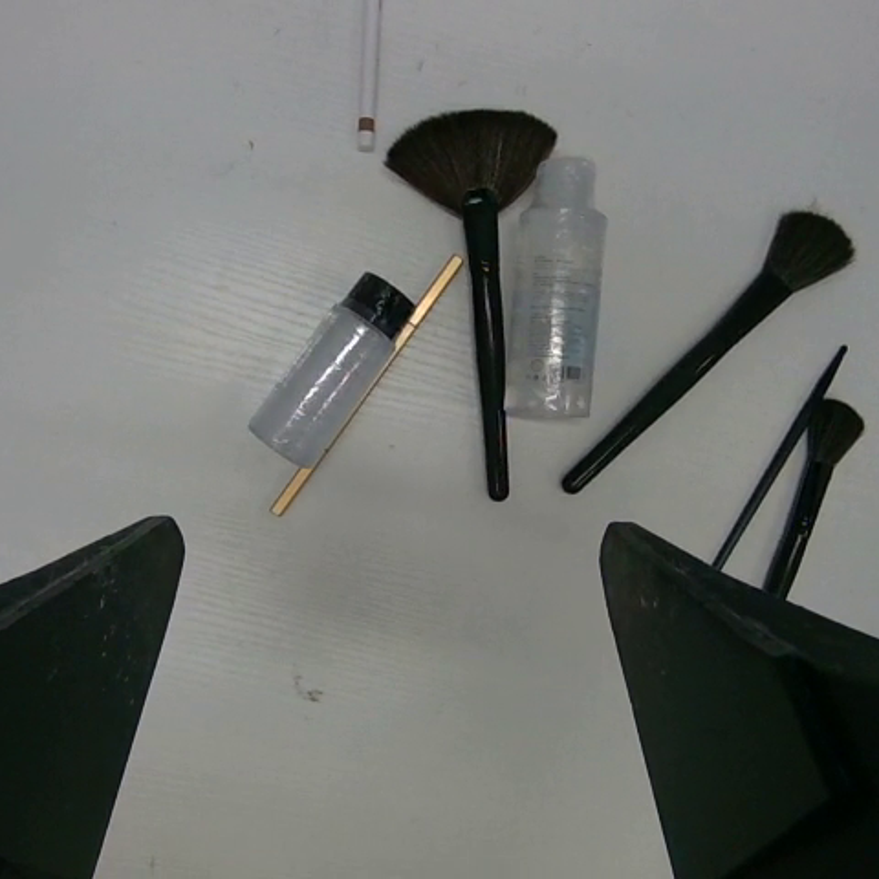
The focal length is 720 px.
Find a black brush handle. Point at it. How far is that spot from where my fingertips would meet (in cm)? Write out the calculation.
Where the fingertips would meet: pixel (391, 533), depth ≈ 14.9 cm
Black brush handle: pixel (768, 292), depth ≈ 35.6 cm
Forward = object depth - fingertip depth = 35.6 - 14.9 = 20.7 cm
Right of the fingertips ≈ 18.1 cm
Down from the fingertips ≈ -9.7 cm
Distance = √(forward² + right² + down²) = √(20.7² + 18.1² + (-9.7)²) = 29.2 cm
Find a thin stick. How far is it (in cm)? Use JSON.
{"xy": [451, 270], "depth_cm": 34.4}
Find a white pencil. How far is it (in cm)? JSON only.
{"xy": [365, 132], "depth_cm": 33.5}
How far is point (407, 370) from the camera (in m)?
0.35
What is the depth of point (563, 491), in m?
0.36
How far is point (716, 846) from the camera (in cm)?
9.4
